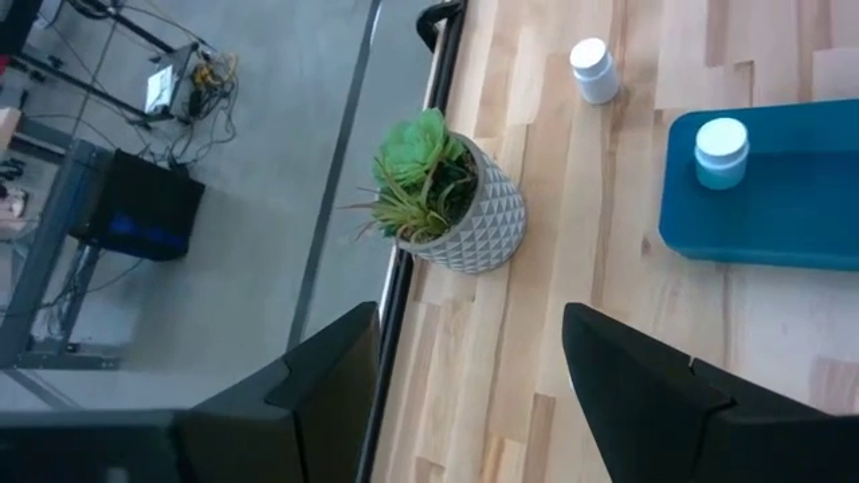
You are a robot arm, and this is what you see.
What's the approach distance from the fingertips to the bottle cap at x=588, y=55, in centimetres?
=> 39.9
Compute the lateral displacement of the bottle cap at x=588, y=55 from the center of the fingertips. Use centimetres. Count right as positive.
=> 15.2
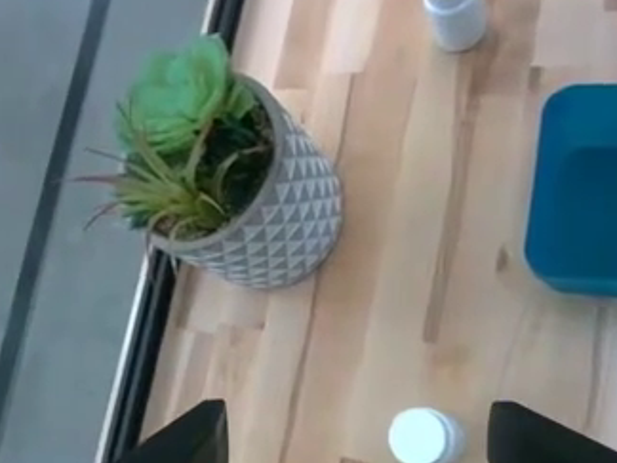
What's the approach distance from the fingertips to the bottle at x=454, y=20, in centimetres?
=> 41.5
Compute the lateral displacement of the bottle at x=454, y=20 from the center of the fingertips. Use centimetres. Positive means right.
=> 10.1
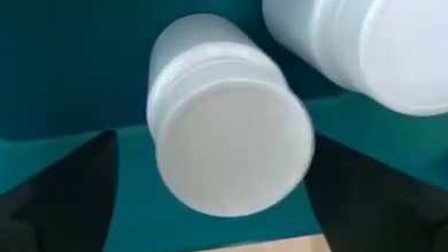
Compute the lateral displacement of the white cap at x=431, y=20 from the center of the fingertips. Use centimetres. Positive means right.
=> 4.4
